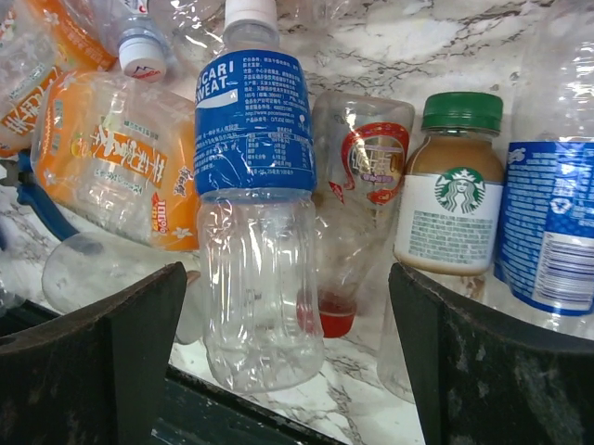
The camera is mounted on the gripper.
From the camera's view, is it false that the blue handle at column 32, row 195 is to the left of the gripper? no
Which way, rightward or leftward in the camera's view, must the blue handle be slid to knock into the bottle at column 254, row 164? rightward
Flicking between left and right images of a stereo camera here, which would appear to jump less: the blue handle or the bottle at column 254, row 164? the blue handle
Pulled directly away from the camera, would the bottle at column 254, row 164 lead the way ahead of the blue handle? no
